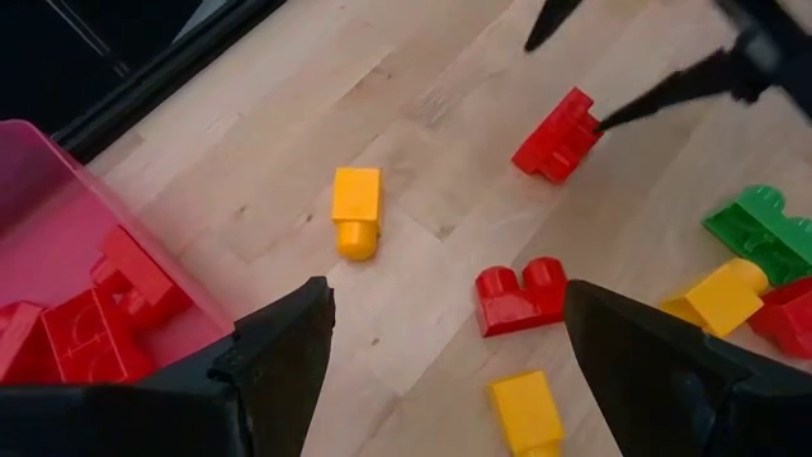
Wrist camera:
Question: To look directly at the small yellow brick seen at (720, 302), should a person facing the camera head-on turn left or right?
Answer: left

Question: Which of the red block seen at (551, 154) or the small yellow brick seen at (720, 302) does not have the other one to its left, from the camera's view?
Answer: the red block

Question: If the arm jogs its gripper a bit to the right in the camera image, does that move it away from or toward the red block seen at (551, 154)?
Answer: toward

Question: Using top-left origin pixel coordinates, which of the small yellow brick seen at (720, 302) or the yellow block seen at (523, 400) has the maximum vertical coordinate?
Answer: the yellow block

Question: Turn the image a quarter turn counterclockwise. Which of the yellow block seen at (523, 400) or the red block seen at (551, 154) would then be further left?
Answer: the red block

